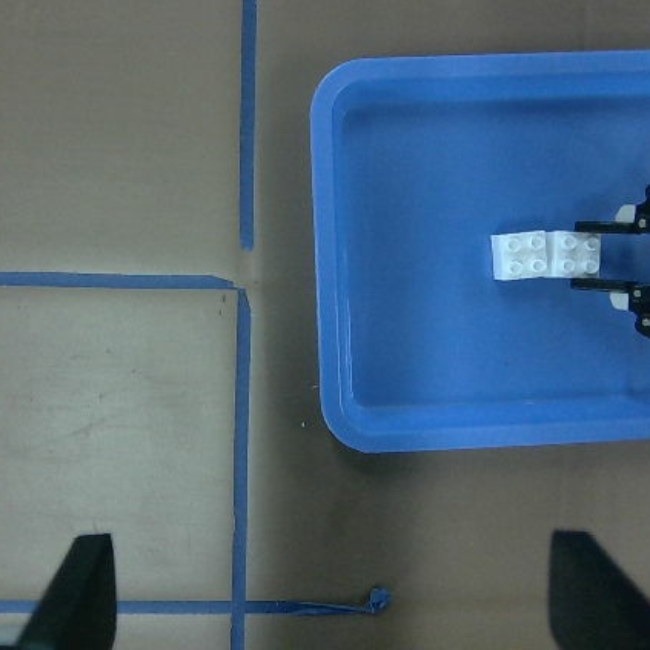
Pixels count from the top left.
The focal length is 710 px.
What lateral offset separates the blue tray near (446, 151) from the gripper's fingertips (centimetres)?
10.3 to the right

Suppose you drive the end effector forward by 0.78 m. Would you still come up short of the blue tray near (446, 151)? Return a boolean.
False

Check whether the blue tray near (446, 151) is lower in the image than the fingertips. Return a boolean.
False

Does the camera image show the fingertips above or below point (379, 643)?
Above

